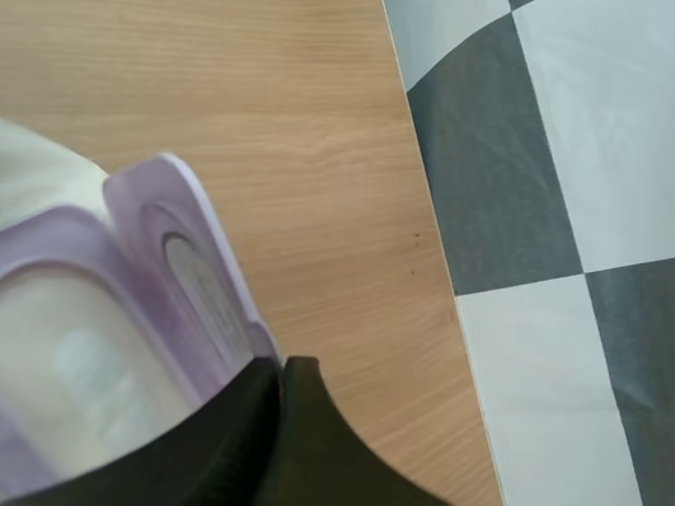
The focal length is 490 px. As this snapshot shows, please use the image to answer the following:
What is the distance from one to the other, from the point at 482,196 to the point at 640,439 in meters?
0.164

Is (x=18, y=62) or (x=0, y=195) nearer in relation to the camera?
(x=0, y=195)

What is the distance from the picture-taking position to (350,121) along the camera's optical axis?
11.03 inches

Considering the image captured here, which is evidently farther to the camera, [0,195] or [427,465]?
[427,465]

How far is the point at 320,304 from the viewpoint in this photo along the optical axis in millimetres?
253

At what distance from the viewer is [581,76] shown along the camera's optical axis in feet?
0.876

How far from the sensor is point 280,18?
265 millimetres

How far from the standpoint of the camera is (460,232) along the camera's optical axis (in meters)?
0.324

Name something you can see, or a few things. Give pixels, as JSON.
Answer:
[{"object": "open purple lid", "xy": [188, 270]}]

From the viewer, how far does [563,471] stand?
30.4 cm

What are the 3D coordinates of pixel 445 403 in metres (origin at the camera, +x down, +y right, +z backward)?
(0.088, 0.063, -0.288)

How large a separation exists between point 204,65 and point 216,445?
0.210 metres

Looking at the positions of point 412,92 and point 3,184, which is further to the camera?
point 412,92

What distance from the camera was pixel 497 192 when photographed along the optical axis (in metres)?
0.311

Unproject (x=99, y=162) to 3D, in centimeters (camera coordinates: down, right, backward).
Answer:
(-3.8, -10.0, -20.7)

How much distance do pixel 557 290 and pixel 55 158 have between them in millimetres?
267

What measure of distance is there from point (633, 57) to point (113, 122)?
25.4 centimetres

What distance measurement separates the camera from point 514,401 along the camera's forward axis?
320 millimetres
